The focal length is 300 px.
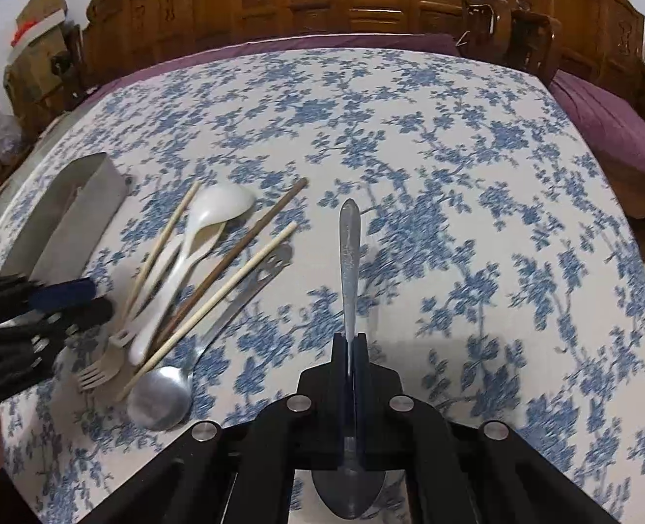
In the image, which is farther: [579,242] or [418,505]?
[579,242]

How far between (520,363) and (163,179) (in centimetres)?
36.8

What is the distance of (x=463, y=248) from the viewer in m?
0.202

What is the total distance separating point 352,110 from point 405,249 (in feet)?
0.674

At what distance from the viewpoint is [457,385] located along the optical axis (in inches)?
5.98

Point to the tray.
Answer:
(70, 204)

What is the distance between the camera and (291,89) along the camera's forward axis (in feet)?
1.240

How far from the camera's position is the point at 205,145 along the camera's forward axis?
32.0 cm

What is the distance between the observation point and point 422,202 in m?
0.231

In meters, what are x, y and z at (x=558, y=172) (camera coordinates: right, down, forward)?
(0.248, -0.099, 0.239)

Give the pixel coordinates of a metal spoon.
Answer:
(349, 253)

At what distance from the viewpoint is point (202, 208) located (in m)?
0.232

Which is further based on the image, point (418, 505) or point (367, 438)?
point (367, 438)

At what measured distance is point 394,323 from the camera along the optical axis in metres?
0.179

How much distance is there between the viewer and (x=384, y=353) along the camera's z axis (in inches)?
6.67

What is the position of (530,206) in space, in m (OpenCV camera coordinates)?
(0.181, -0.050, 0.217)

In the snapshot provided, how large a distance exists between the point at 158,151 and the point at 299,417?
38.5 centimetres

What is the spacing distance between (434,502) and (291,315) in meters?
0.155
